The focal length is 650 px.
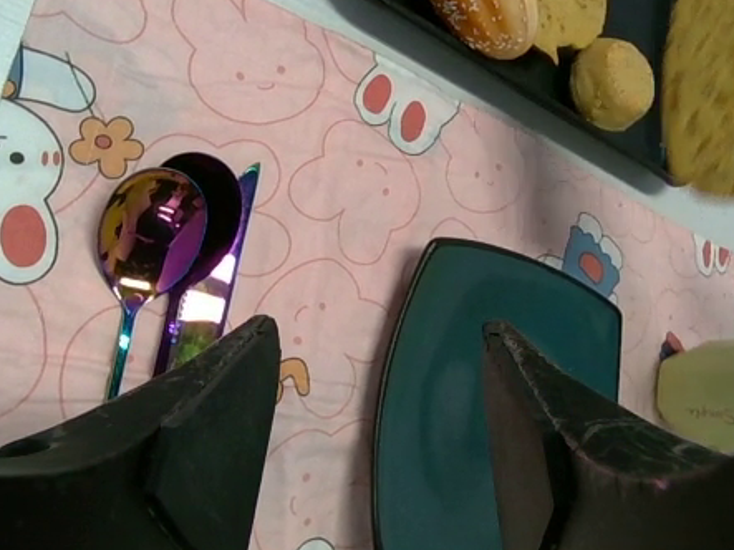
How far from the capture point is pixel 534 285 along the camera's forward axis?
37.4 centimetres

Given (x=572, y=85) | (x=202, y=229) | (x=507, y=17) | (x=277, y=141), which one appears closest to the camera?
(x=202, y=229)

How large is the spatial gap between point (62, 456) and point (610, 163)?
1.483 feet

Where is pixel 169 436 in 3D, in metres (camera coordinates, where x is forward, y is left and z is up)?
(0.083, 0.025, -0.020)

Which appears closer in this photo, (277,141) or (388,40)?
(277,141)

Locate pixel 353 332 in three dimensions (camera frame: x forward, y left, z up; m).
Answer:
(0.319, 0.006, -0.028)

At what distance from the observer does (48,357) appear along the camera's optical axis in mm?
247

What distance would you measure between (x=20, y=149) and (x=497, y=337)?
204mm

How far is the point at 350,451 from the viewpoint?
31.3 cm

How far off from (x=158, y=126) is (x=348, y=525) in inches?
7.92

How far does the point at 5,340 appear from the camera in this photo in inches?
9.43

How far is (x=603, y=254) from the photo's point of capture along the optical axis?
17.61 inches

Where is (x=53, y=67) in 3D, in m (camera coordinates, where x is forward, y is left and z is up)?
(0.255, 0.121, 0.081)

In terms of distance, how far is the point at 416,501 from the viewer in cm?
31.6

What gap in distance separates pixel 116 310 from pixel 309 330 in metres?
0.09

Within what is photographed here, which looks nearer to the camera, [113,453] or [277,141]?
[113,453]

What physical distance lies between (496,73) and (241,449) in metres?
0.31

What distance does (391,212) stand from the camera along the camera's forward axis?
0.34 m

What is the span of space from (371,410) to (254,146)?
0.452 feet

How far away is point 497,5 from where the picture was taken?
0.33 meters

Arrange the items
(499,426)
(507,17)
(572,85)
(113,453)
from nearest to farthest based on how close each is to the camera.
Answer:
(113,453) → (499,426) → (507,17) → (572,85)

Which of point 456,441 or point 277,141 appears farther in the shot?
point 456,441

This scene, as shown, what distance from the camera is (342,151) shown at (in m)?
0.33
